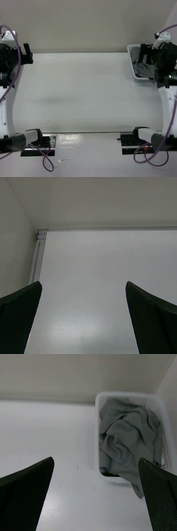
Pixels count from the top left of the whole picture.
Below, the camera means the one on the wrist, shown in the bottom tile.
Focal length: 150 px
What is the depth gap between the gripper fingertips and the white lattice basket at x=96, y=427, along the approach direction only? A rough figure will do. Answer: Around 27 cm
